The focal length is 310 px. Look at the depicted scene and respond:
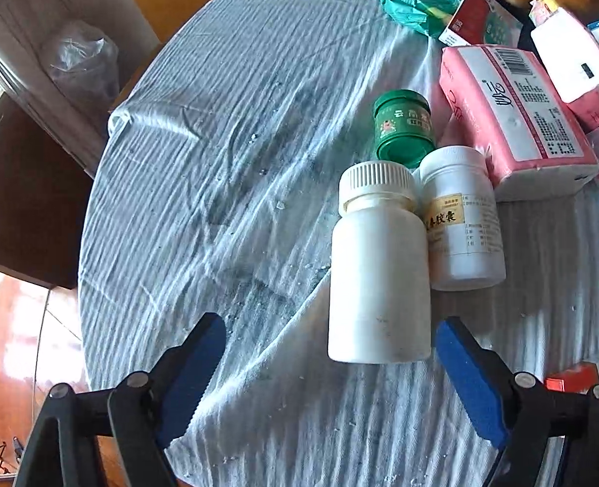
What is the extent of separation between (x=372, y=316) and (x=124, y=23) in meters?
1.177

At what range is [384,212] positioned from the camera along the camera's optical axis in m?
0.145

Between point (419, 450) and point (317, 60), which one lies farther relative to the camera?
point (317, 60)

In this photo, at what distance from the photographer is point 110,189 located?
266 mm

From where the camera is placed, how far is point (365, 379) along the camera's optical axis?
6.54 inches

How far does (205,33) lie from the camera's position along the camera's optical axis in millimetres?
327

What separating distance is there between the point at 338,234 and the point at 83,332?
25.1 centimetres

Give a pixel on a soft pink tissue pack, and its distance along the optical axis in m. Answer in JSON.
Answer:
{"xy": [512, 119], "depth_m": 0.141}

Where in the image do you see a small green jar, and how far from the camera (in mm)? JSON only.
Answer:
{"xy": [401, 128], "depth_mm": 172}

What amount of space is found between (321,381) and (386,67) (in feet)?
0.843

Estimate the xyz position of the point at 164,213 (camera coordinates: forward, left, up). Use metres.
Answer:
(0.238, 0.114, 0.025)

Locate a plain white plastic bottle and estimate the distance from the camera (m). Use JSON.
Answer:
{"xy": [379, 277], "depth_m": 0.134}

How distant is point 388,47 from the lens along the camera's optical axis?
0.242m

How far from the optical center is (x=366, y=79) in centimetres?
23.2

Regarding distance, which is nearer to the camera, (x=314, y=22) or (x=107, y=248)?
(x=107, y=248)

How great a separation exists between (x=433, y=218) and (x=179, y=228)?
0.183 metres

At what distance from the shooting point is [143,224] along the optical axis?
0.240 metres

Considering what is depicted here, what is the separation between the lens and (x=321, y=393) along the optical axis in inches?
6.67

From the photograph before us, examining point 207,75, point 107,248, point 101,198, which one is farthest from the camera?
point 207,75

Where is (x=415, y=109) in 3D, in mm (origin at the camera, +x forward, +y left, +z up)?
(174, -74, 88)
